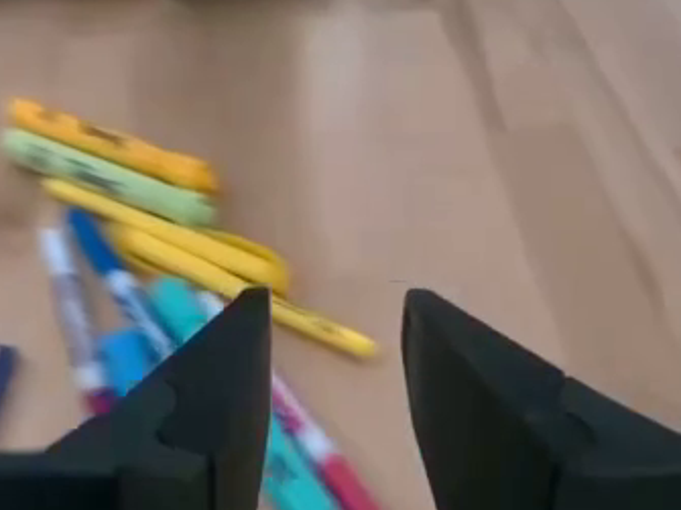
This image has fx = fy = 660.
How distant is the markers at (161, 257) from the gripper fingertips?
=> 8.5 in
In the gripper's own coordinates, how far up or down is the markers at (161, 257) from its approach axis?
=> 2.7 in down
